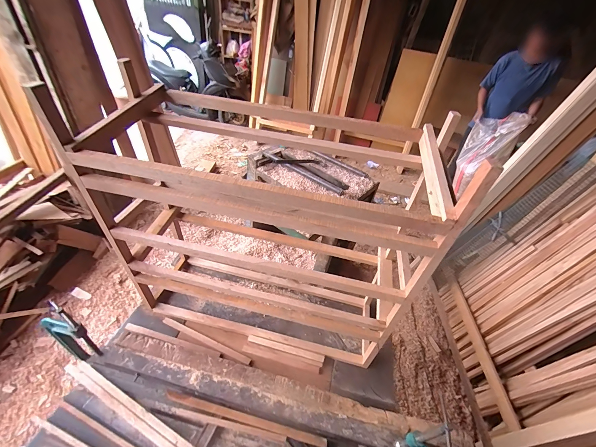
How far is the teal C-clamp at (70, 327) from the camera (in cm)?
65.9
